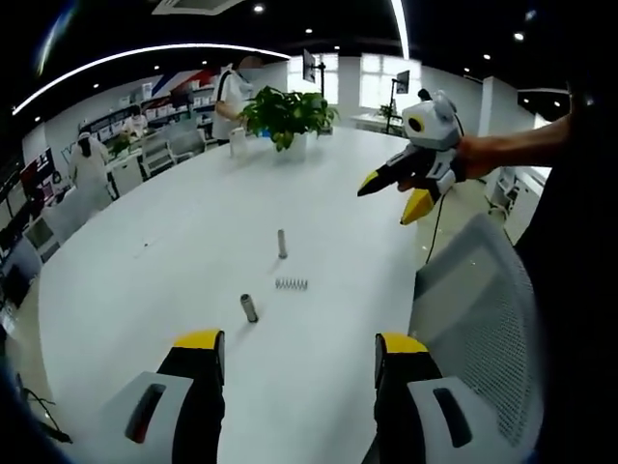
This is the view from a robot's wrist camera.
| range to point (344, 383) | 20 cm. |
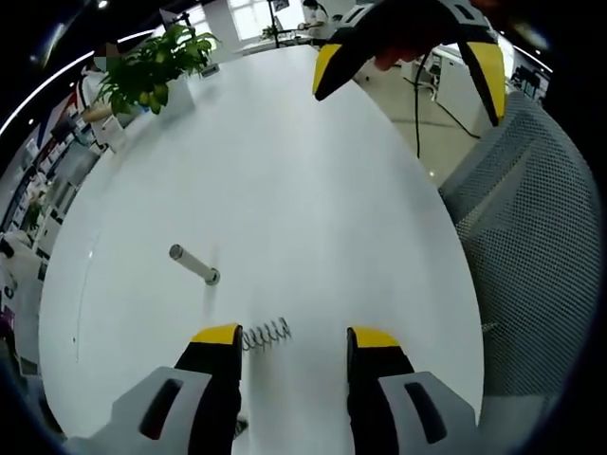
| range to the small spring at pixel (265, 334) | 14 cm. |
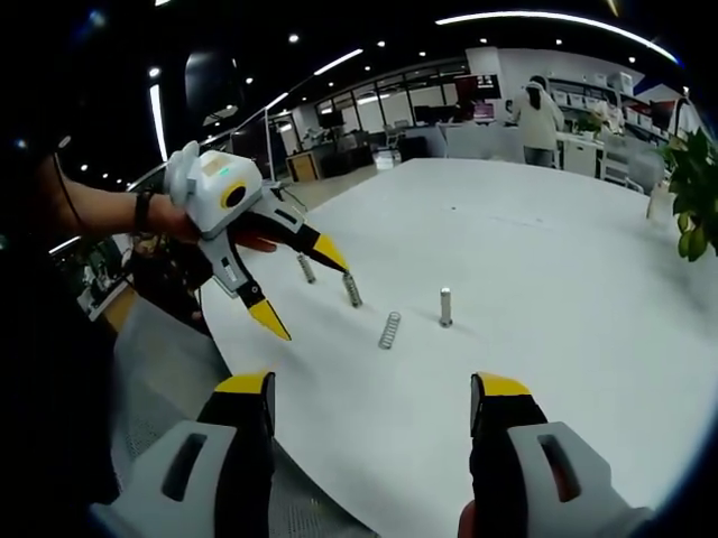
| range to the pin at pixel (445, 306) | 27 cm. |
